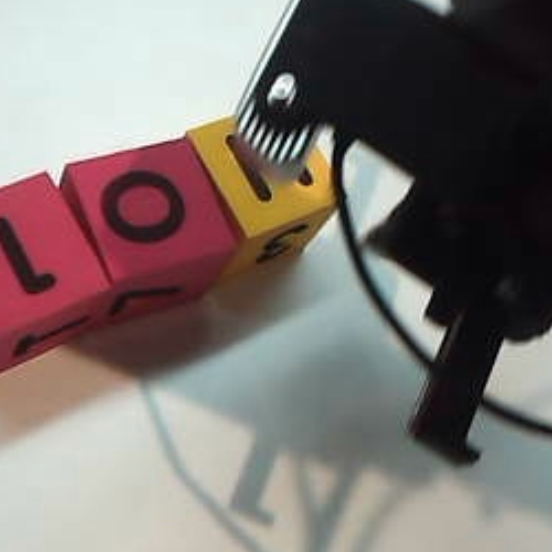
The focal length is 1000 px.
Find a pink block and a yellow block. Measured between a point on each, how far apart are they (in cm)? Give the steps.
Pink block: at (149, 210), depth ≈ 34.7 cm
Yellow block: at (277, 221), depth ≈ 36.1 cm
Gap across the image ≈ 4.5 cm
Depth gap = 36.1 − 34.7 = 1.4 cm
Straight-line distance = √(gap across the image² + depth gap²) = √(4.5² + 1.4²) = 4.7 cm
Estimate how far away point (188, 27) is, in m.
0.471
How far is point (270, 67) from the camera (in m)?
0.282
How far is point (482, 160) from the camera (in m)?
0.278
